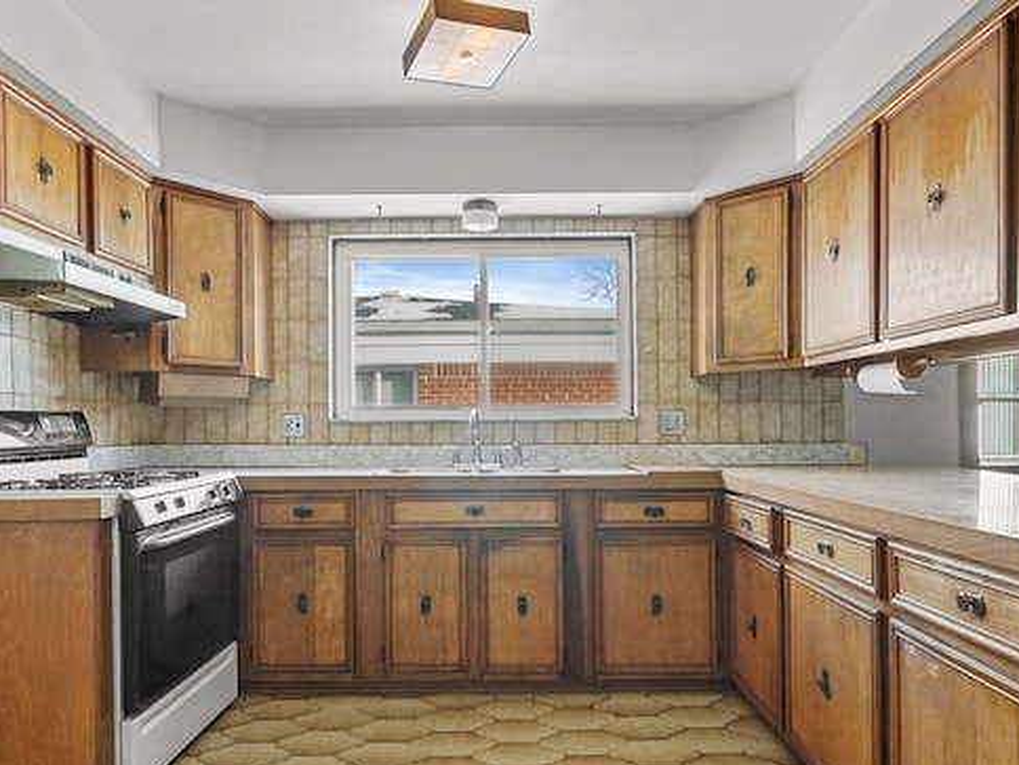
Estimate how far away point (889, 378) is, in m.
2.97
